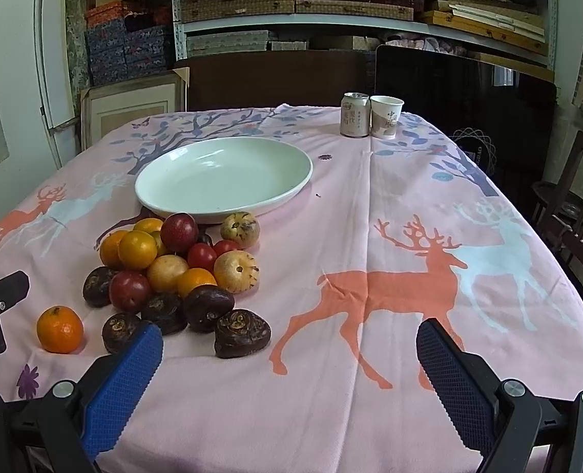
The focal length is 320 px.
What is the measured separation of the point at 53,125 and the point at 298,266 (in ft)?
5.40

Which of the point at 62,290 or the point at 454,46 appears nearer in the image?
the point at 62,290

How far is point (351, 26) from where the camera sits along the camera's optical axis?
118.6 cm

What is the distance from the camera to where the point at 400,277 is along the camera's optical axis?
295mm

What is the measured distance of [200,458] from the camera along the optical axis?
14.9 cm

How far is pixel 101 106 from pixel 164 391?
5.394 feet

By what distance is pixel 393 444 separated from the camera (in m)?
0.16

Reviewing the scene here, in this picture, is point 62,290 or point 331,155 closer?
point 62,290

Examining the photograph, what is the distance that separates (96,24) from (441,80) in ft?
5.90

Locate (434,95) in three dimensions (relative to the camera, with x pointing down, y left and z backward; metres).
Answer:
(-0.605, -0.615, -1.165)

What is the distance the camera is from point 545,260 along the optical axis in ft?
0.94

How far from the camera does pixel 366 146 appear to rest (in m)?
0.59

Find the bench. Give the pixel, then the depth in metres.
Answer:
[468,295], 0.268 metres

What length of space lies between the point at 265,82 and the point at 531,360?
140.6 centimetres

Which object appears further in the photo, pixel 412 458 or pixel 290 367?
pixel 290 367

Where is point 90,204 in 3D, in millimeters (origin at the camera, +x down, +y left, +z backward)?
(-50, 318, -425)

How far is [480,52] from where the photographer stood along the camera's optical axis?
1.16m

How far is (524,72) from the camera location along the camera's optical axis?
1056mm
